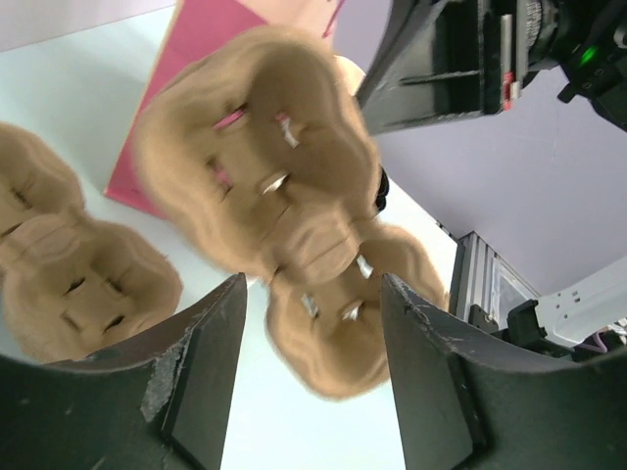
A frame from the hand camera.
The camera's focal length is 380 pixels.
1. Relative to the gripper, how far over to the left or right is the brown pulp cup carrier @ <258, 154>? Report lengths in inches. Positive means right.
-1.1
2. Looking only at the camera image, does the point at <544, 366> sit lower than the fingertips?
yes
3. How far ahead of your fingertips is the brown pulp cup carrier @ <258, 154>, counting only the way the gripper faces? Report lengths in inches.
3.3
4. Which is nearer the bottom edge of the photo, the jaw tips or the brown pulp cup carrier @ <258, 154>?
the jaw tips
